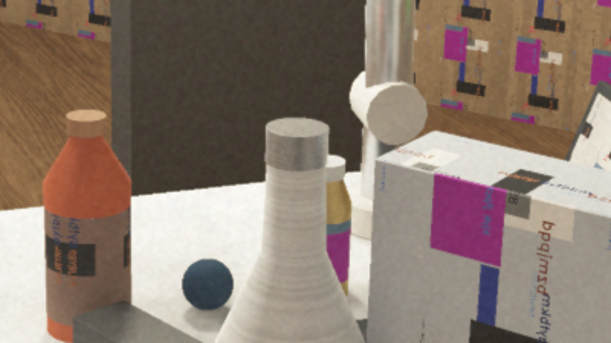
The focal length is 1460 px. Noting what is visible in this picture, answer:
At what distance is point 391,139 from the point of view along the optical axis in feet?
4.358

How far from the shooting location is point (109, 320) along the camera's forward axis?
1.099 metres

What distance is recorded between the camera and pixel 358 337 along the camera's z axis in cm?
72.5

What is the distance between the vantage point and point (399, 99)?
1.317m

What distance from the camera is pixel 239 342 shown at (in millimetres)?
711

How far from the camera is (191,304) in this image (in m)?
1.197

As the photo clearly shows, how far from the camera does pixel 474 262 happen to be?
0.691m

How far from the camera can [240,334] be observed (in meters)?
0.711

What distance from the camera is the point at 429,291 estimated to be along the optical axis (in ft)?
2.330
